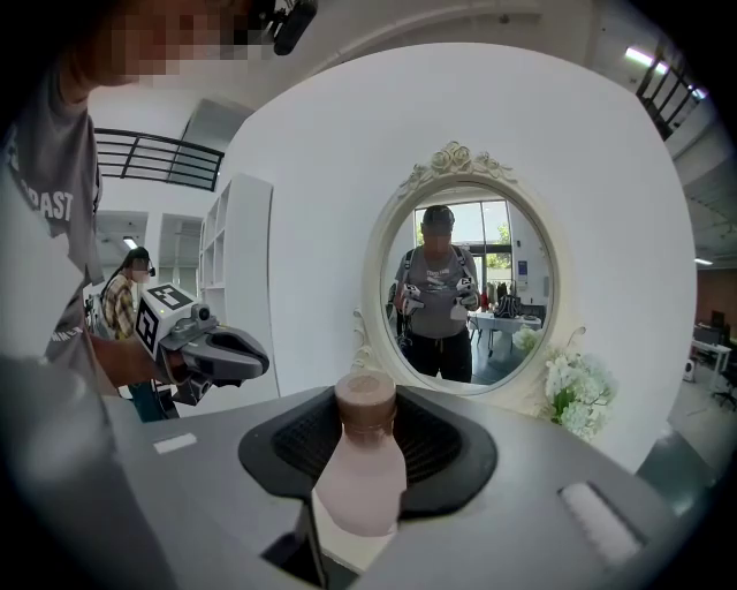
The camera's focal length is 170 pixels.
**Question:** How much distance separates the camera from point (316, 186)? No need to be exact.
**Answer:** 691 mm

**Question:** Find the depth of point (461, 206). No need to be exact.
**Answer:** 402 mm

**Question:** how much deeper in the frame is point (344, 338) than point (428, 188)
No need to be exact.
**Answer:** 211 mm

**Question:** distance camera point (234, 250)
No need to be exact.
**Answer:** 779 mm

**Question:** Is the distance from the camera to point (519, 395) smaller than the distance from the camera to point (301, 240)?
**Answer:** yes

**Question:** Quick check: how far is point (234, 250) from point (316, 186)? No need to be exact.
**Answer:** 549 mm

**Question:** Point (301, 240) to point (428, 188), how far? No need to be exact.
**Answer:** 588 mm

